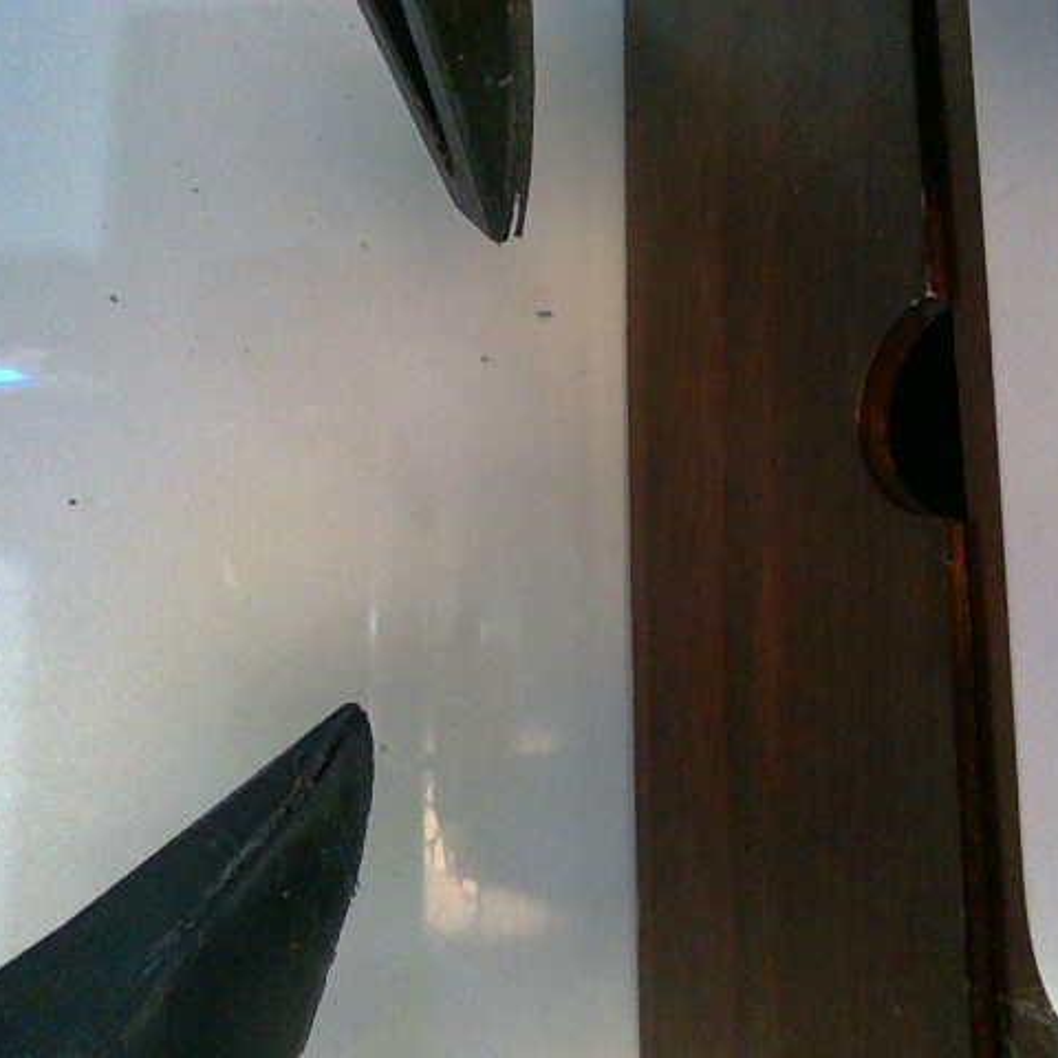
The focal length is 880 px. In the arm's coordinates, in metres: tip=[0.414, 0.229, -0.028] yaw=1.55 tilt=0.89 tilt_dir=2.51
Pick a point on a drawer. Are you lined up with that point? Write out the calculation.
Drawer: pixel (779, 664)
Spot straight below the gripper: (359, 704)
Error right in the picture ≈ 0.062 m
Error up in the picture ≈ 0.010 m
Picture right, in the arm's axes = (cos(yaw), sin(yaw)) = (cos(1.55), sin(1.55)) = (0.021, 1.000)
Picture up, in the arm's axes = (-sin(yaw), cos(yaw)) = (-1.000, 0.021)
Move = error right * picture right + error up * picture up = 0.062 * (0.021, 1.000) + 0.010 * (-1.000, 0.021) = (-0.009, 0.062) m
Goal = tip + move = (0.414, 0.229) + (-0.009, 0.062) = (0.405, 0.291) m
Distance to move = sqrt((-0.009)^2 + 0.062^2) = 0.063 m
Lined up (within 0.02 m)? 0.063 >= 0.02, so no
